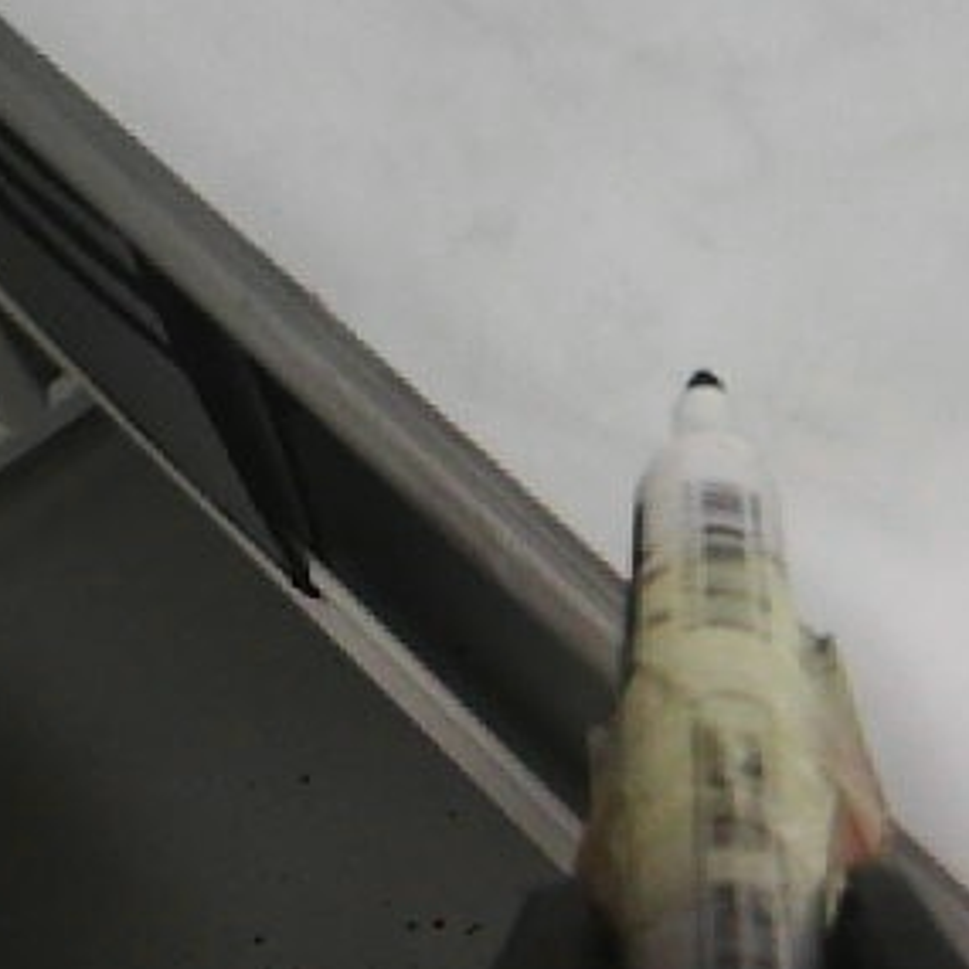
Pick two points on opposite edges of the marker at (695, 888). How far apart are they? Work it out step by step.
Actual size ≈ 1.7 cm
Opposite edges: (587, 880), (835, 899)
Size in the image = √((835 - 587)² + (899 - 880)²) = 249 px
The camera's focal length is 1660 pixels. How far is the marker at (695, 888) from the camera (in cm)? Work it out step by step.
Depth = focal length · actual size / size in the image = 1660 · 1.7 / 249 = 11.3 cm
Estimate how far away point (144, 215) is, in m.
0.37
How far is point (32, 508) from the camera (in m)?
1.29
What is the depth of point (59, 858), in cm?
116.6
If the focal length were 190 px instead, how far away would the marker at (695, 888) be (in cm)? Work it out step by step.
Depth = focal length · actual size / size in the image = 190 · 1.7 / 249 = 1.3 cm
